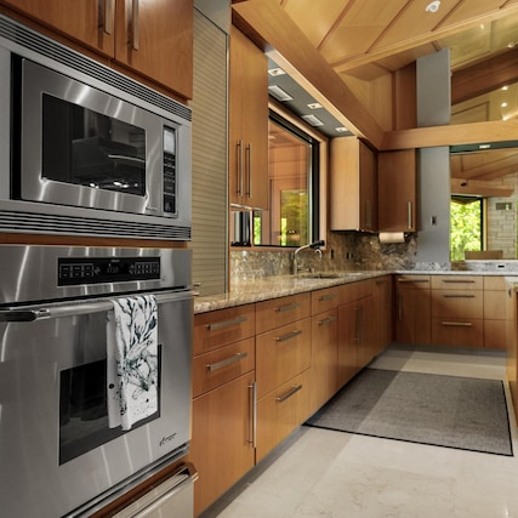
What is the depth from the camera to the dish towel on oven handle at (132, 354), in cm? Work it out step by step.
Edge pixels: (132, 296), (131, 429)
Actual span parallel to the image plane ≈ 36.8 cm
Span in pixels = √((132 - 131)² + (429 - 296)²) = 133 px
Focal length ≈ 480 px
Distance from the camera = focal length × actual span / span in pixels = 480 × 36.8 / 133 = 132.8 cm
